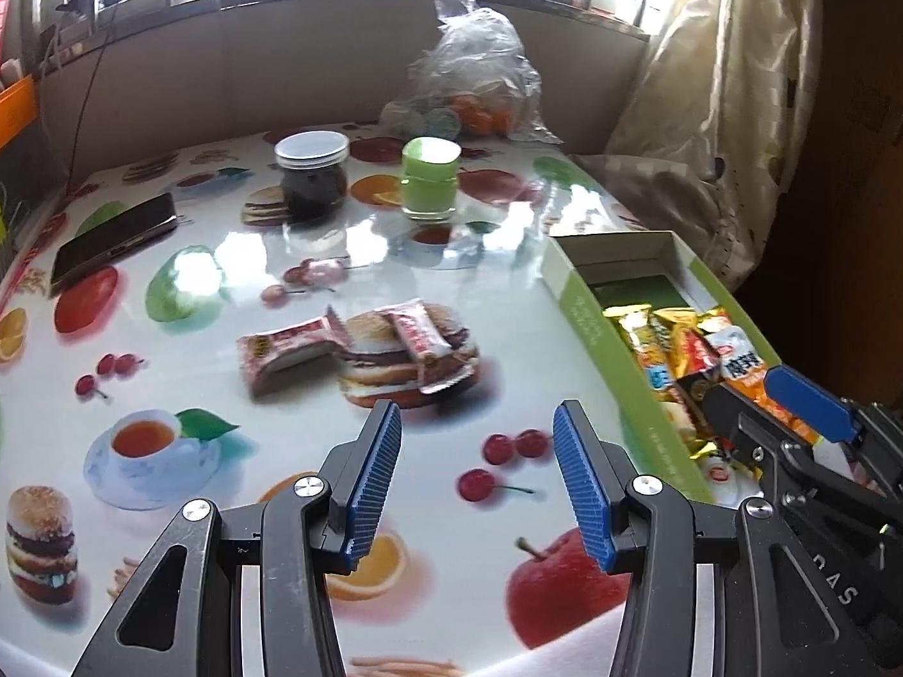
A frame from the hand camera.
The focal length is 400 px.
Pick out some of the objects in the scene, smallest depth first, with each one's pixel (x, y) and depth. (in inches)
- colorful snack packet: [719, 473], 8.1 in
- colorful snack packet: [261, 355], 8.4 in
- colorful snack packet: [439, 368], 9.1 in
- colorful snack packet: [632, 322], 10.8 in
- wrapped candy bar: [632, 323], 10.8 in
- colorful snack packet: [663, 321], 11.1 in
- colorful snack packet: [715, 319], 11.4 in
- green cardboard box: [586, 275], 12.9 in
- dark jar with lid: [314, 184], 12.9 in
- green glass jar: [429, 182], 13.0 in

